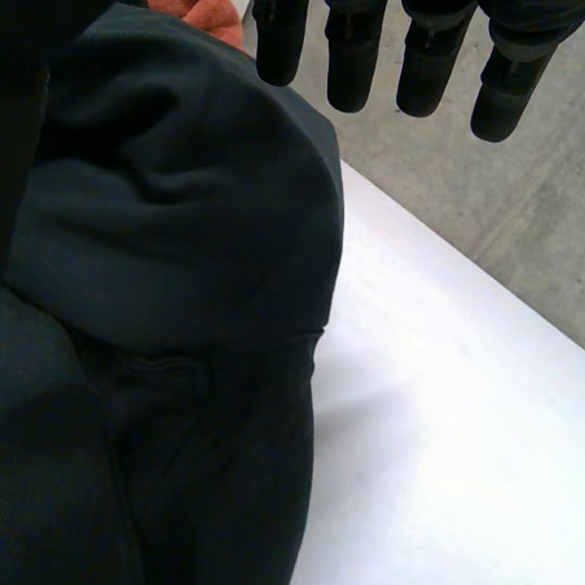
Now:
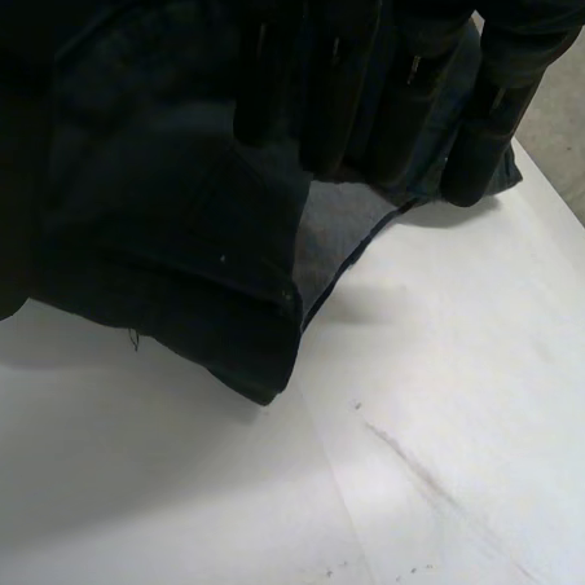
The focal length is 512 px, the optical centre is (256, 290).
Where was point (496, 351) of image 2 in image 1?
[465, 498]
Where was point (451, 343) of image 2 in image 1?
[423, 518]
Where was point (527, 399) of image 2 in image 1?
[510, 542]
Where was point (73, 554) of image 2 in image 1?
out of view
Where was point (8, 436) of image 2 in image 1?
out of view
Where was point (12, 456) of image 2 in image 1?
out of view
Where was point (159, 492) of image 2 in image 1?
out of view
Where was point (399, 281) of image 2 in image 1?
[355, 468]
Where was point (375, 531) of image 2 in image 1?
out of view
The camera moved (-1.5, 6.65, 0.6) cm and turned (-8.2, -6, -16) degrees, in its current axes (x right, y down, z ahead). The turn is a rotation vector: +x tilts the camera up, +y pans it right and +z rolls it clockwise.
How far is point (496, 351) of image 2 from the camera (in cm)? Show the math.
In image 1: (465, 498)
Lens distortion: small
Without the rotation = (465, 498) rotated by (8.2, 6, 16) degrees = (460, 480)
Parallax in y = 480 − 351 = 129 px
Pixels from centre = 480 − 290 = 190 px
Depth = (focal length × move down − pixels from centre × move ahead) / parallax = (512 × 6.65 − 190 × 0.6) / 129 = (3404.8 − 114) / 129 = 3290.8 / 129 = 25.5 cm
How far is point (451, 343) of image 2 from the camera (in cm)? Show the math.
In image 1: (423, 518)
Lens distortion: small
Without the rotation = (423, 518) rotated by (8.2, 6, 16) degrees = (413, 484)
Parallax in y = 484 − 343 = 141 px
Pixels from centre = 484 − 290 = 194 px
Depth = (focal length × move down − pixels from centre × move ahead) / parallax = (512 × 6.65 − 194 × 0.6) / 141 = (3404.8 − 116.4) / 141 = 3288.4 / 141 = 23.3 cm
